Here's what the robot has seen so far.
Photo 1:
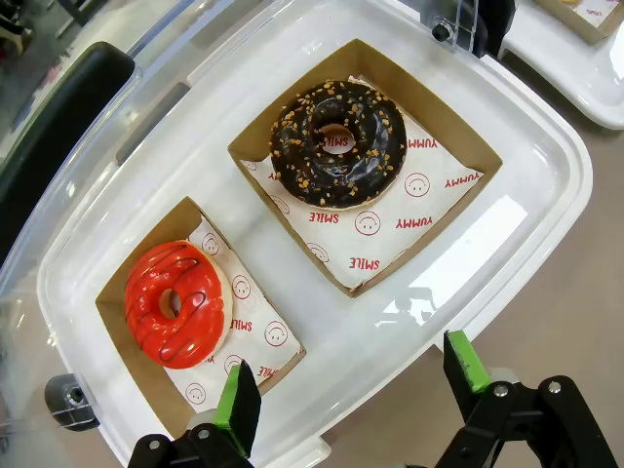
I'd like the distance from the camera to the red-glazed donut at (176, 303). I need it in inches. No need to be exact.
10 inches.

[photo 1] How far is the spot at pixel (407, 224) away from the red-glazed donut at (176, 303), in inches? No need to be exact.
7 inches.

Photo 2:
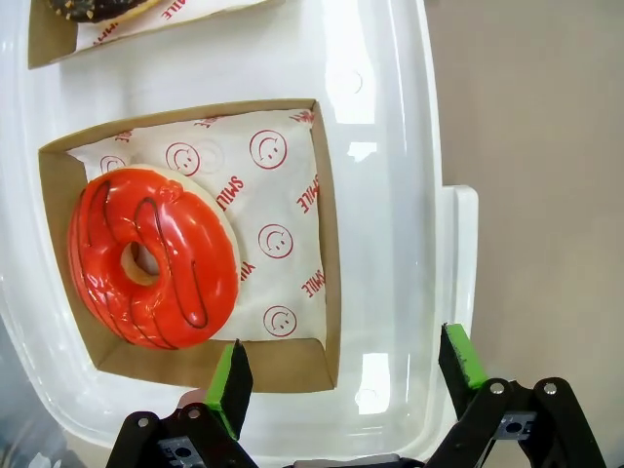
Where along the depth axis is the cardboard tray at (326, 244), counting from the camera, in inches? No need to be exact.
6 inches.

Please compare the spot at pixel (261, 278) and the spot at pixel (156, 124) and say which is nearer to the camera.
The spot at pixel (156, 124).

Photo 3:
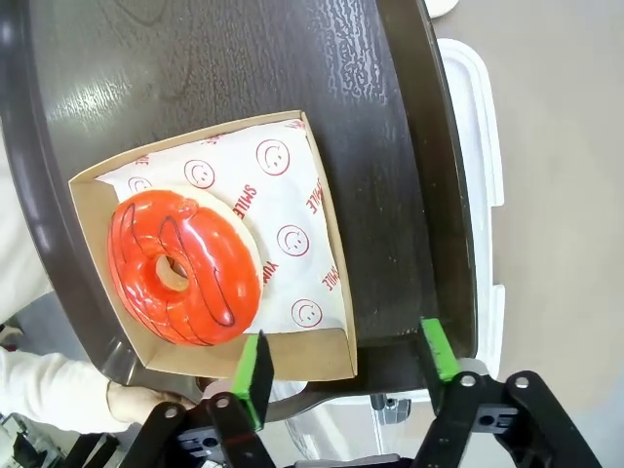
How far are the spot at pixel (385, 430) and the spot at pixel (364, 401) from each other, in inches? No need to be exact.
4 inches.

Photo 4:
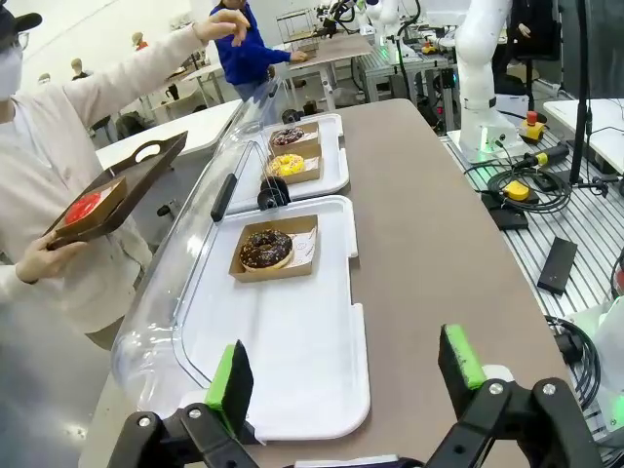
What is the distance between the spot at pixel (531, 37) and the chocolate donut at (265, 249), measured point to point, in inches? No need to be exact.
118 inches.

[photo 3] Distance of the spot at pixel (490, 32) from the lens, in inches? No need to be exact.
12 inches.

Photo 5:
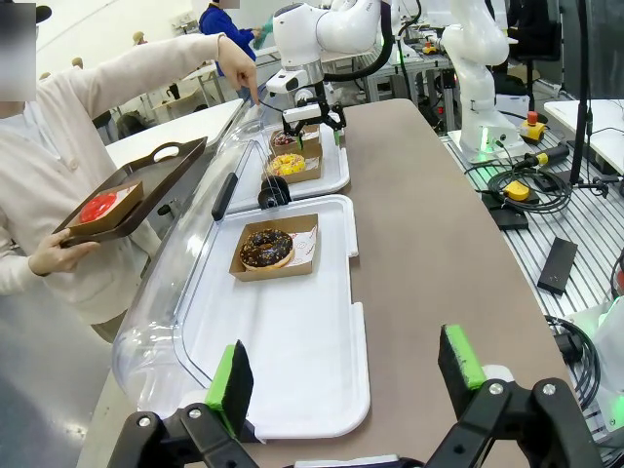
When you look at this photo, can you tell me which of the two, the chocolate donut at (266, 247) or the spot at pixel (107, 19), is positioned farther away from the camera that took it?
The spot at pixel (107, 19).

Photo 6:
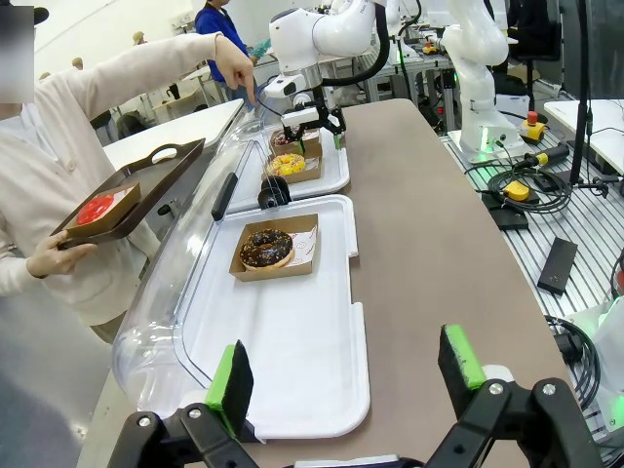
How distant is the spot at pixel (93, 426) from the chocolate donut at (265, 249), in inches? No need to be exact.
60 inches.

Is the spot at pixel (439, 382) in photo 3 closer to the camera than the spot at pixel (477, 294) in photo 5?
Yep.

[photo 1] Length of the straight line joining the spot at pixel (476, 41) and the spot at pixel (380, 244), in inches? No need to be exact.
6 inches.

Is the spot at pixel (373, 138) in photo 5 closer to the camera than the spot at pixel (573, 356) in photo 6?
Nope.

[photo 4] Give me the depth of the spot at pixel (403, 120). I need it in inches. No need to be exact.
38 inches.

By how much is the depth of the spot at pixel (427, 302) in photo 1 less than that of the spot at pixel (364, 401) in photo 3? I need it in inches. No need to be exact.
10 inches.

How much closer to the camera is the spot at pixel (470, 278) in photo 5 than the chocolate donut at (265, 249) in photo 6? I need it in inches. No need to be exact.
4 inches.

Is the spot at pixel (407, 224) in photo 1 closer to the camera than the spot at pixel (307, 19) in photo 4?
Yep.

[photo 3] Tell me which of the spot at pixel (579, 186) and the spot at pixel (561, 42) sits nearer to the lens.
The spot at pixel (561, 42).

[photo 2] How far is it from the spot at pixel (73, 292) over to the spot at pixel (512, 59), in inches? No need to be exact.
10 inches.

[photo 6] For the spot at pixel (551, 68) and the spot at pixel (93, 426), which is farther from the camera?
The spot at pixel (551, 68).

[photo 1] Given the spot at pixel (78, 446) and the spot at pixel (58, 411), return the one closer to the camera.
The spot at pixel (58, 411).

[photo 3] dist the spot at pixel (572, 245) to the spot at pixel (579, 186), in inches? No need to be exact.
3 inches.

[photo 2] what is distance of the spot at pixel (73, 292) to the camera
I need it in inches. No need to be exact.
6 inches.

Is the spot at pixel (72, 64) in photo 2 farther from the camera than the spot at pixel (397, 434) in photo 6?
Nope.

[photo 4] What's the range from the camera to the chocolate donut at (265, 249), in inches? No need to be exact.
23 inches.

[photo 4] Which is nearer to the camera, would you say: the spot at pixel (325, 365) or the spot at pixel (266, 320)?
The spot at pixel (325, 365).

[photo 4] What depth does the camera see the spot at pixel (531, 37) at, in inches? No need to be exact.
86 inches.

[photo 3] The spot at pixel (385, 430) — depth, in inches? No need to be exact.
21 inches.

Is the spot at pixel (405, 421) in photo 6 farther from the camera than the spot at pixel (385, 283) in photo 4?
Nope.

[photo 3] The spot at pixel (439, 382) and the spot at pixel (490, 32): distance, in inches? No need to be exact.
14 inches.

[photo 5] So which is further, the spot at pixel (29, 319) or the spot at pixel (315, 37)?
The spot at pixel (29, 319).

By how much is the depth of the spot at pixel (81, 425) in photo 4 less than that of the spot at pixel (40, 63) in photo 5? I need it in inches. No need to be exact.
83 inches.

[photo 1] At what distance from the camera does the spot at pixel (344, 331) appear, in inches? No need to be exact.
9 inches.

